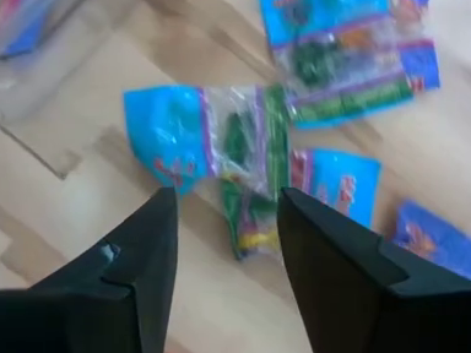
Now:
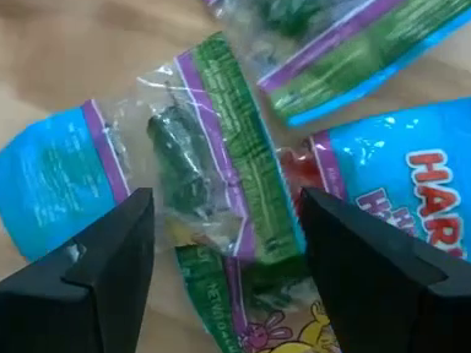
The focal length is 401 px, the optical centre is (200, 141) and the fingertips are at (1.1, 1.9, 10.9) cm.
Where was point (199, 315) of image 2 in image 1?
[226, 210]
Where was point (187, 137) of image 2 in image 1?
[250, 129]
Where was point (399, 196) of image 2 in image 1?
[332, 191]
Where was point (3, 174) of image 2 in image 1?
[140, 104]
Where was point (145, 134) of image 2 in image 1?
[229, 119]
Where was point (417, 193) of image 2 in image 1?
[339, 191]
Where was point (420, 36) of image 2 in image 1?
[363, 108]
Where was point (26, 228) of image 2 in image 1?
[147, 136]
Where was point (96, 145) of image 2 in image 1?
[201, 113]
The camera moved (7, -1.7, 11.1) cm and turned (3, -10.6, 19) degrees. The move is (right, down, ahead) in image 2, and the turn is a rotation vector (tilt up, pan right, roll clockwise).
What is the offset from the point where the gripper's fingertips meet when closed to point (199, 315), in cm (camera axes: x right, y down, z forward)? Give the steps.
Match in image 1: (226, 210)
Lens distortion: small
Without the rotation = (226, 210) rotated by (-3, 10.6, -19) degrees = (328, 209)
Parallax in x = 328 - 199 = 129 px
Pixels from centre = 328 - 200 = 128 px
Depth = (focal length · move right - pixels from centre · move ahead) / parallax = (401 · 7 - 128 · 11.1) / 129 = (2807 - 1420.8) / 129 = 1386.2 / 129 = 10.7 cm
Right of the camera = (x - centre x) · depth / focal length = (199 - 200) · 10.7 / 401 = 0.0 cm
Down from the camera = (y - centre y) · depth / focal length = (315 - 141) · 10.7 / 401 = 4.6 cm
Offset = (right, down, depth) - fingertips = (0.0, 4.6, 10.7) - (1.1, 1.9, 10.9) = (-1.1, 2.7, -0.2) cm
Between the fingers? no
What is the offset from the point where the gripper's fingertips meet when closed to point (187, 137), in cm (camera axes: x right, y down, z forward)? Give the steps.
Match in image 1: (250, 129)
Lens distortion: small
Without the rotation = (250, 129) rotated by (-3, 10.6, -19) degrees = (323, 121)
Parallax in x = 323 - 187 = 136 px
Pixels from centre = 323 - 200 = 123 px
Depth = (focal length · move right - pixels from centre · move ahead) / parallax = (401 · 7 - 123 · 11.1) / 136 = (2807 - 1365.3) / 136 = 1441.7 / 136 = 10.6 cm
Right of the camera = (x - centre x) · depth / focal length = (187 - 200) · 10.6 / 401 = -0.3 cm
Down from the camera = (y - centre y) · depth / focal length = (137 - 141) · 10.6 / 401 = -0.1 cm
Offset = (right, down, depth) - fingertips = (-0.3, -0.1, 10.6) - (1.1, 1.9, 10.9) = (-1.4, -2.0, -0.3) cm
Between the fingers? no
